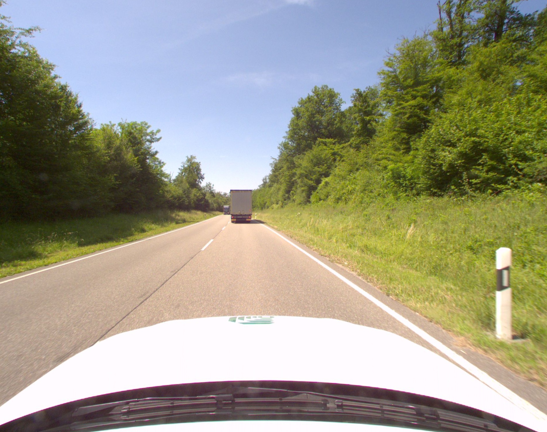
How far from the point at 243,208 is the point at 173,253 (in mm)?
22384

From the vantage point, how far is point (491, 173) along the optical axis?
1183 centimetres

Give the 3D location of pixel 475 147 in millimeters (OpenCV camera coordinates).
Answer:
(8527, -2916, 12864)

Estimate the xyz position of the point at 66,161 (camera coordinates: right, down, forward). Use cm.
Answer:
(-1277, -332, 1614)

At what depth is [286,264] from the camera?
8041mm

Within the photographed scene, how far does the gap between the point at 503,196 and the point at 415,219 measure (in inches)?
119

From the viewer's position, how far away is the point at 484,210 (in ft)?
32.9

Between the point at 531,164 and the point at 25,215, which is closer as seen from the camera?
the point at 531,164

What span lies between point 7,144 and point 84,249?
8636 millimetres

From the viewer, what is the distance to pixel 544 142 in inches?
424

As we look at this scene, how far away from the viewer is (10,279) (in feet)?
20.2

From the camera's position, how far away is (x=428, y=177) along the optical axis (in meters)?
16.5

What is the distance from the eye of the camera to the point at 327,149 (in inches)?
1861

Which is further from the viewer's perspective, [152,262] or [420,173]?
[420,173]

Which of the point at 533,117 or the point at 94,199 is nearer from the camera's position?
the point at 533,117

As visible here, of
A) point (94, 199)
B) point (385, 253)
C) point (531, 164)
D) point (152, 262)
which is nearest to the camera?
point (152, 262)

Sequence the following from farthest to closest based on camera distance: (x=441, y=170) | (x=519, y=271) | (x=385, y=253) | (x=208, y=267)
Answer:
(x=441, y=170) > (x=385, y=253) > (x=208, y=267) > (x=519, y=271)

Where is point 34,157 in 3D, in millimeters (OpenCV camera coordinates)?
(-14541, -3485, 15729)

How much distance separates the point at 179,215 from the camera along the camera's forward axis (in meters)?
43.7

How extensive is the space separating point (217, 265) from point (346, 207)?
17997 mm

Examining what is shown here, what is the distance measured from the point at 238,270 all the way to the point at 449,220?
836 cm

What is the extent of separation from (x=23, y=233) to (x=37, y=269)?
7.06m

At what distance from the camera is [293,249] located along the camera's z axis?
36.6 feet
